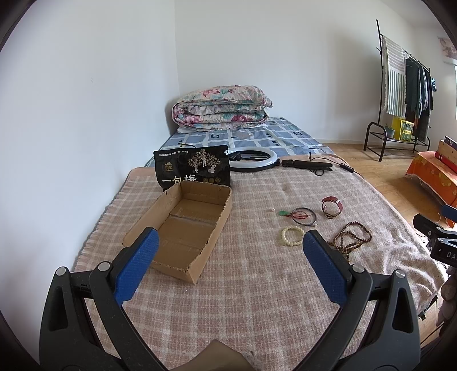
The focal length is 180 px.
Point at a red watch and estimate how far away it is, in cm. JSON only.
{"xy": [330, 199], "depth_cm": 40.3}
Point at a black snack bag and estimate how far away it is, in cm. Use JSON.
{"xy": [203, 164], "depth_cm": 52.9}
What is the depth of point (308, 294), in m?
0.249
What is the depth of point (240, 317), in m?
0.229
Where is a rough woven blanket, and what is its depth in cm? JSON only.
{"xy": [259, 298], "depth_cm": 25.9}
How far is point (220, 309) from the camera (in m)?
0.244
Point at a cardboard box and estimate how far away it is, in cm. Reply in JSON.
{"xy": [189, 215], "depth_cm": 45.3}
